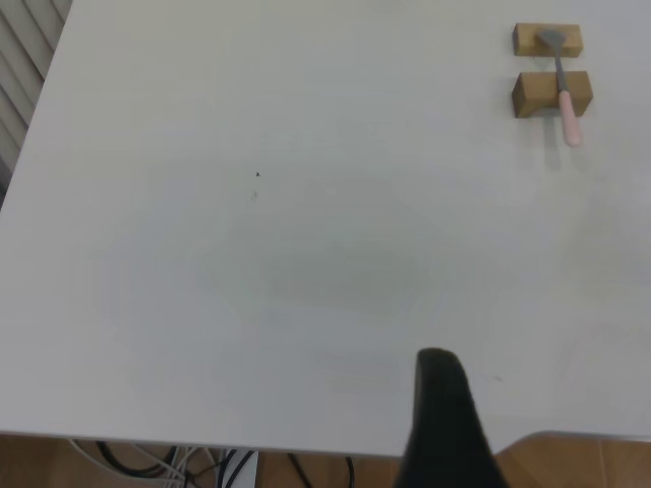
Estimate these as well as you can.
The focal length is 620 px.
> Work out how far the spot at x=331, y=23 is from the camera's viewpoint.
Roughly 24.7 inches from the viewpoint.
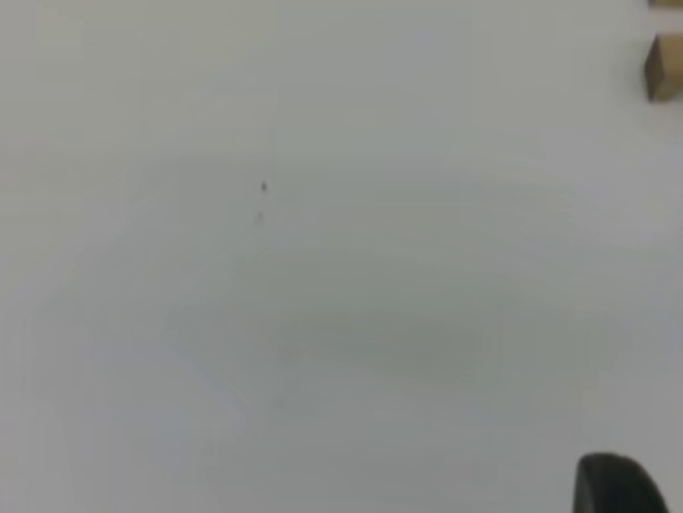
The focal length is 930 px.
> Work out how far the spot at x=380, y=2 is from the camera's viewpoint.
Roughly 24.3 inches from the viewpoint.
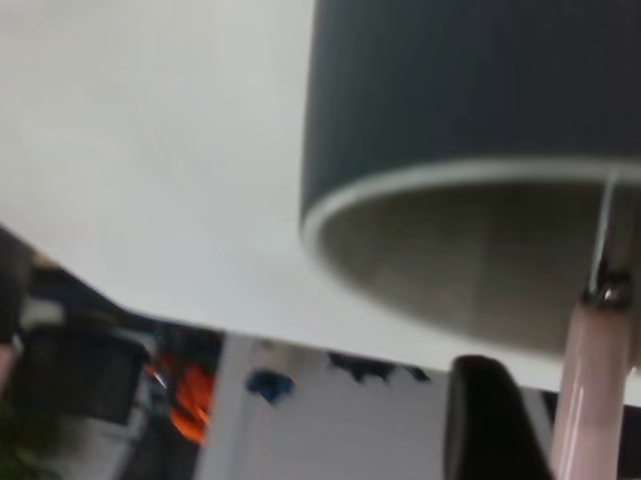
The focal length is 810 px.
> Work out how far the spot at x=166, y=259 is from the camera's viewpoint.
Roughly 21.1 inches from the viewpoint.
